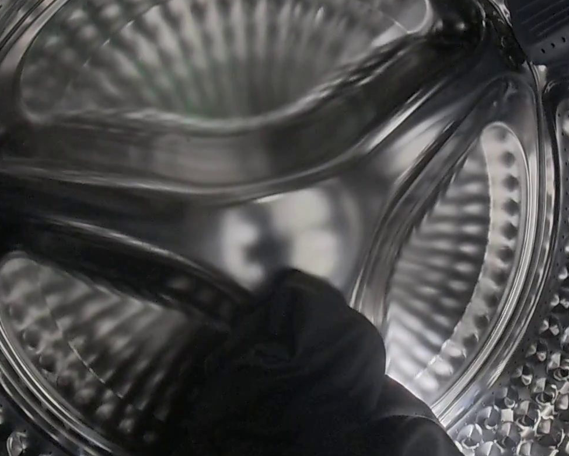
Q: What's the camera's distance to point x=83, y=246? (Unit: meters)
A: 0.175 meters
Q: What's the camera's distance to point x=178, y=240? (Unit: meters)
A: 0.172 meters
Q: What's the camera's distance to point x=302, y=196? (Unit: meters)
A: 0.175 meters
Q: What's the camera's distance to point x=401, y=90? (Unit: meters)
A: 0.183 meters
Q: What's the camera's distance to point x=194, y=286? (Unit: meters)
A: 0.173 meters
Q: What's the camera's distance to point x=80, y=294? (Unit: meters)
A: 0.182 meters
